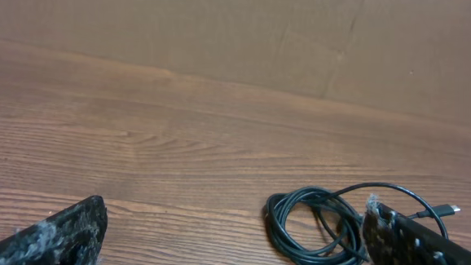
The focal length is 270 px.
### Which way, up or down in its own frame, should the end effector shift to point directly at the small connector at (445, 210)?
Down

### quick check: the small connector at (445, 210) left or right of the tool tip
Right

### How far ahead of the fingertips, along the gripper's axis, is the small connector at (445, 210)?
~142 mm

